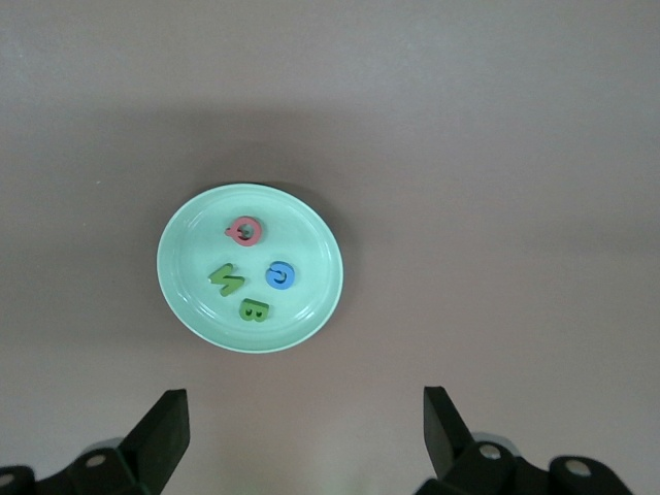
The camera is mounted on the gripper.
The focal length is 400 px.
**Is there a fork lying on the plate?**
No, there is no fork on the plate.

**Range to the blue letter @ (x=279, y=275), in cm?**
44.5

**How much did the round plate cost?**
I can't tell the plate's price from the photo.

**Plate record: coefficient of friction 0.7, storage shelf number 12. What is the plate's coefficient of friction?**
The plate's coefficient of friction is 0.7.

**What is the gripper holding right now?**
The gripper isn't holding or touching anything.

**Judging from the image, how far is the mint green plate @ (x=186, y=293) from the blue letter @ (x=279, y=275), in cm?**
10.8

